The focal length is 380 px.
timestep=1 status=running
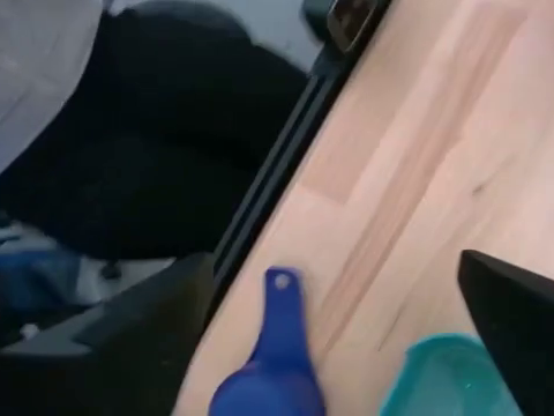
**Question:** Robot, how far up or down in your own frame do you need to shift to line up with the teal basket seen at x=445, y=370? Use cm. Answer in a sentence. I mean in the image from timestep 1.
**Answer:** In the gripper frame, the vertical correction needed to align with the teal basket seen at x=445, y=370 is 12.3 cm down.

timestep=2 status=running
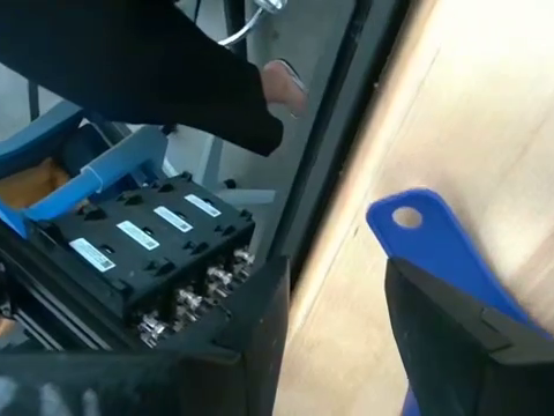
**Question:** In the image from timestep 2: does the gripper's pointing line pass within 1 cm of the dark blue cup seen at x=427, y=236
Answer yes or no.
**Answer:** No.

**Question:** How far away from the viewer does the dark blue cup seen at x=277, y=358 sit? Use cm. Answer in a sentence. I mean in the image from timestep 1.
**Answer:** From where the picture was taken, the dark blue cup seen at x=277, y=358 is about 27.5 cm away.

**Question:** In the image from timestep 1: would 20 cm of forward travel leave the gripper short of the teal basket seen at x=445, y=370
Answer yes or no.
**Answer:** No.

